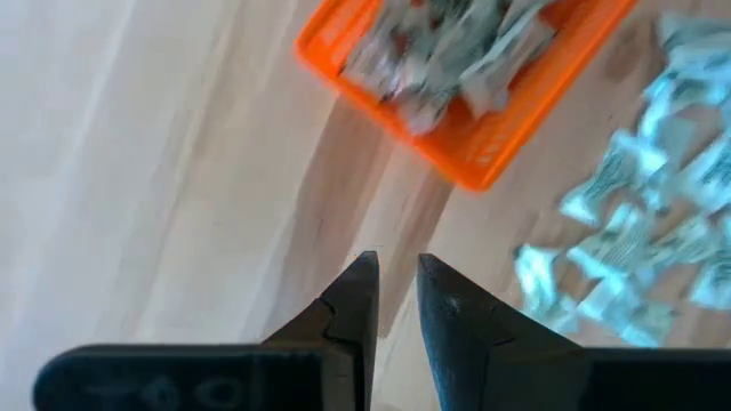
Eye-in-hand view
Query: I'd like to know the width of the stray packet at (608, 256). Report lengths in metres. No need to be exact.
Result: 0.03 metres.
